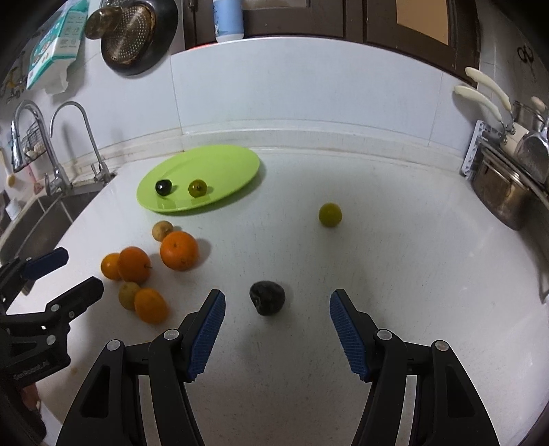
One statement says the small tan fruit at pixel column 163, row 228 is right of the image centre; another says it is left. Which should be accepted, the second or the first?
the second
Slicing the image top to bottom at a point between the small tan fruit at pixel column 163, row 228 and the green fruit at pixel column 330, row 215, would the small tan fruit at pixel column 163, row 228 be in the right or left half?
left
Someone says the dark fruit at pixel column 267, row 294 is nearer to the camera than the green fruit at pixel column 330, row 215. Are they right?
yes
